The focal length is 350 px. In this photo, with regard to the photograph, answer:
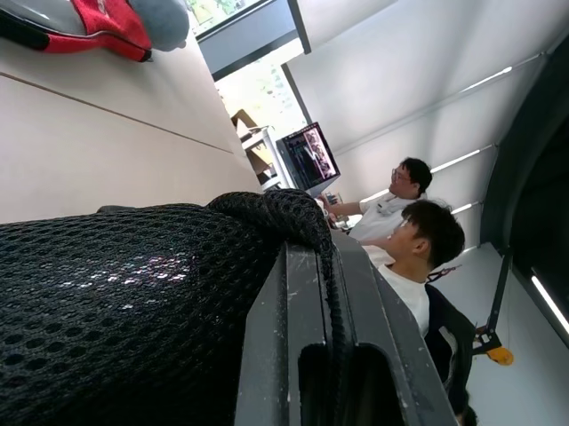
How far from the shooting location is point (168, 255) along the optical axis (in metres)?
0.089

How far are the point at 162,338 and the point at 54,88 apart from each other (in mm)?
256

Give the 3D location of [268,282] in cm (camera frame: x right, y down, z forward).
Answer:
(-0.3, 1.4, 7.1)

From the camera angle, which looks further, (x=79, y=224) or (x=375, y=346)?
(x=79, y=224)

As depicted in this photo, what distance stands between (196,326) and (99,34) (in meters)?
0.319

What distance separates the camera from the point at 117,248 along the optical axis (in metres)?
0.090

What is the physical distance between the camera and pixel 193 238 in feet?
0.310

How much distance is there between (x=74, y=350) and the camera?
69 mm

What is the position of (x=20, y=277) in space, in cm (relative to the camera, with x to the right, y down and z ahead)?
(-6.0, 1.4, 7.9)

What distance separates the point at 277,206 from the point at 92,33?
29.9 cm

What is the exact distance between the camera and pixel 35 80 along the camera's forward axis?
0.775 ft

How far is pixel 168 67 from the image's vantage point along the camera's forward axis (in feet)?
1.689

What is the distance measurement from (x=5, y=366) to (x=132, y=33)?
388 millimetres

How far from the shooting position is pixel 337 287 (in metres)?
0.068

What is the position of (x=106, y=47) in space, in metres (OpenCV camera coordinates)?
(-0.180, -0.170, 0.350)

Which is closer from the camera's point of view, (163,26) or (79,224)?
(79,224)

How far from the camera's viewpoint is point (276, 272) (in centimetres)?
7.4

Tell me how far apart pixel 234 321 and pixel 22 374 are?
0.136 ft

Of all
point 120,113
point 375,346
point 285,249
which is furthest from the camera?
point 120,113

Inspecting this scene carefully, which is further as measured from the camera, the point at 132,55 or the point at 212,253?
the point at 132,55

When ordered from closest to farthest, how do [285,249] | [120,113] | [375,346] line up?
[375,346]
[285,249]
[120,113]

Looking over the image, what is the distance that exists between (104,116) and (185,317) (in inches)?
10.89

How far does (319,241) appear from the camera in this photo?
7.9 centimetres
